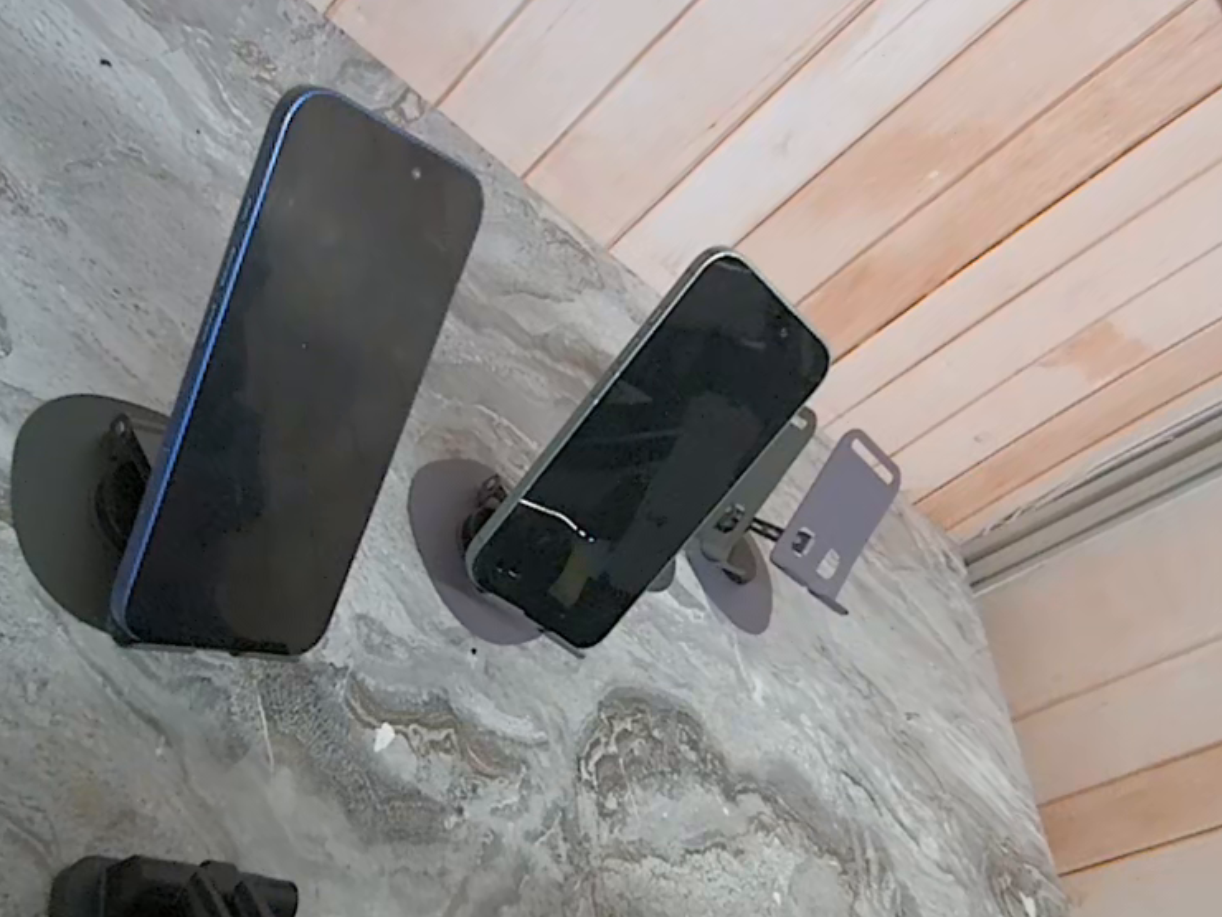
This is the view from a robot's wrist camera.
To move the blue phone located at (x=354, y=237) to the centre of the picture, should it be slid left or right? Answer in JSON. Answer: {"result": "right"}
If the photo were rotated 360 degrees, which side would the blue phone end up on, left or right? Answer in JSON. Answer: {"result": "left"}
